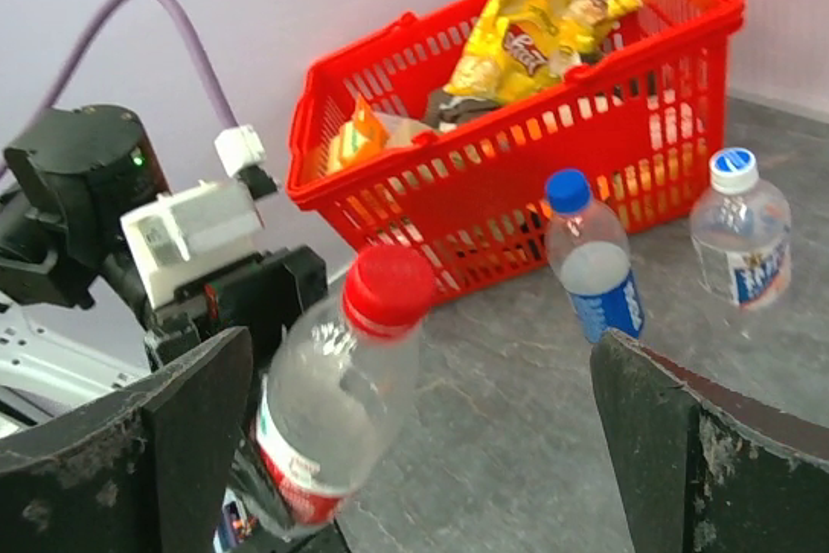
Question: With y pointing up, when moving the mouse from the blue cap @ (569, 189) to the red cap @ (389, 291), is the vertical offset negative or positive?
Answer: negative

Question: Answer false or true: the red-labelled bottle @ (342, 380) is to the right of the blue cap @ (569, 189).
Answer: false

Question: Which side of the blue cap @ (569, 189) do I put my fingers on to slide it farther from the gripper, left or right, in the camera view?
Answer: left

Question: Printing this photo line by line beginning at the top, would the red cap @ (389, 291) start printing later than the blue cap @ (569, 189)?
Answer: yes

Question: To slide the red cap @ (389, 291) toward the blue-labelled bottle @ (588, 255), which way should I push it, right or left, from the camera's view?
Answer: right

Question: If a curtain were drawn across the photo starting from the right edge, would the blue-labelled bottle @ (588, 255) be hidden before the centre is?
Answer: yes

